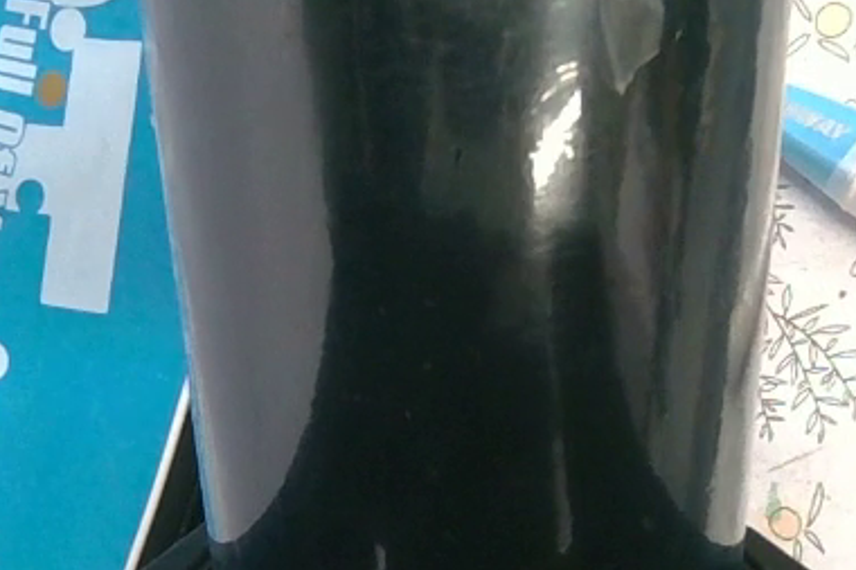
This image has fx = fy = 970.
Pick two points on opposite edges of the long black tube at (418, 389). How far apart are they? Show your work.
Actual span ~ 5.4 cm
Endpoints: (197, 389), (751, 389)
Apparent span = 751 - 197 = 554 px
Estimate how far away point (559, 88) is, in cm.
7.4
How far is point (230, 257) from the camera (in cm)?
8.4
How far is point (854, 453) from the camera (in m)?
0.249
